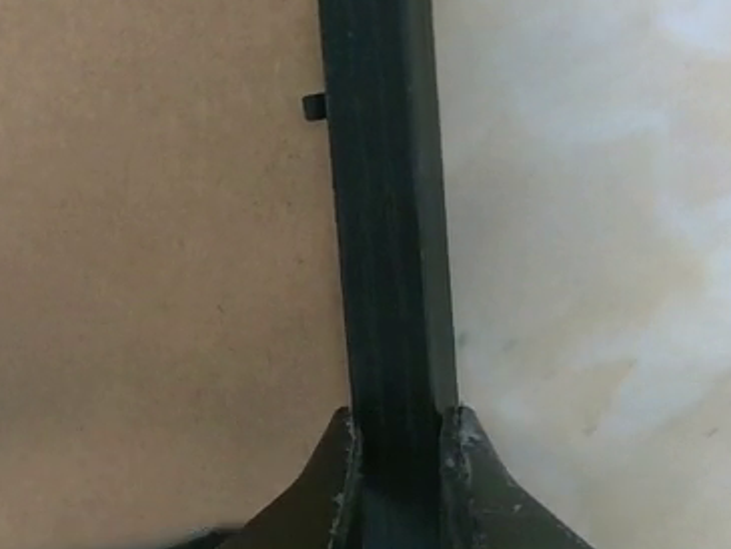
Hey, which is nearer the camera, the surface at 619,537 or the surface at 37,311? Should be the surface at 619,537.
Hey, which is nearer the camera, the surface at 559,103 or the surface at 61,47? Should be the surface at 559,103.
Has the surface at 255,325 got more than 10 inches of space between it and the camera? no
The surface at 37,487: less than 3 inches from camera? no
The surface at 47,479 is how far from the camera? Somewhere near 7.2 inches.
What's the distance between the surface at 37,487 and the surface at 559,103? roughly 5.2 inches
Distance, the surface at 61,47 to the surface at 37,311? About 2.1 inches.
